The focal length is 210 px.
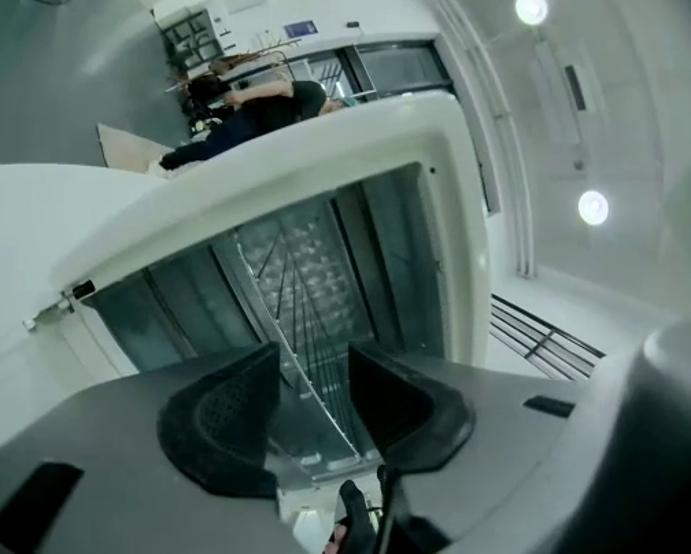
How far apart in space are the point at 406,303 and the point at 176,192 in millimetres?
175

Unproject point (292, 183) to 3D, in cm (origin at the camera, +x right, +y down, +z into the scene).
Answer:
(-2.0, -3.7, 7.4)

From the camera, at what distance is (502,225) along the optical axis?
346.8 centimetres

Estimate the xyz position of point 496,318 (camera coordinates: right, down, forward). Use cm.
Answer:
(242.0, 71.9, 303.6)

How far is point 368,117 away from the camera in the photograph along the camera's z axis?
0.233 ft

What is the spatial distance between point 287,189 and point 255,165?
16 millimetres

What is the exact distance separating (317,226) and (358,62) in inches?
140.62

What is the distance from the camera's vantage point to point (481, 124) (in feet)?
8.924

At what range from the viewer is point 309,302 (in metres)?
0.364

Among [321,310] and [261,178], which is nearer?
[261,178]

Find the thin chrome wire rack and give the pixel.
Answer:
[303, 296]

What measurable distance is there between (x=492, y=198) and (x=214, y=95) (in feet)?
16.098

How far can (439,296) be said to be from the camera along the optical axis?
0.122 meters

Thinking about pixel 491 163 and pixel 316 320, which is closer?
pixel 316 320

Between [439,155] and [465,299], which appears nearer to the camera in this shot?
[439,155]

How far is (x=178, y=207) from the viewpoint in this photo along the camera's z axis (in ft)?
0.212

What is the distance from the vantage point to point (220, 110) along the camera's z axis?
1.825 meters

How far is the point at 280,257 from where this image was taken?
12.64 inches
